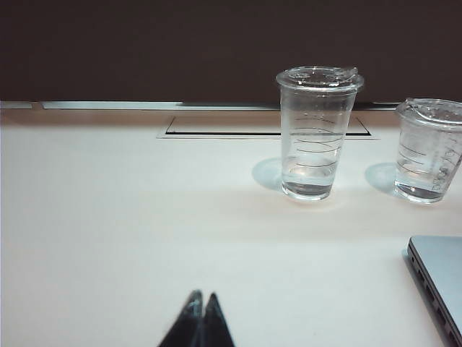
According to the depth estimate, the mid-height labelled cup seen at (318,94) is thirty-three centimetres from the camera.
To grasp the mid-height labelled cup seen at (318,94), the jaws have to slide right.
